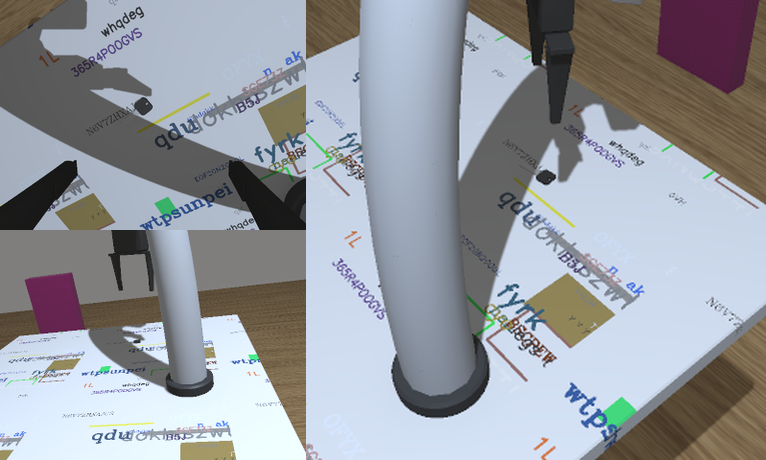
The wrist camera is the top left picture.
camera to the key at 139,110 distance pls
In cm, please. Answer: 26.0 cm
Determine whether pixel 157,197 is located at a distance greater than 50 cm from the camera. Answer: no
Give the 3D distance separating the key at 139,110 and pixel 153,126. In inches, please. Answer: 1.2 in
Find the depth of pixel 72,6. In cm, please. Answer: 22.9 cm
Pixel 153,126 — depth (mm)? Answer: 269 mm
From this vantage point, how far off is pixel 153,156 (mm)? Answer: 283 mm
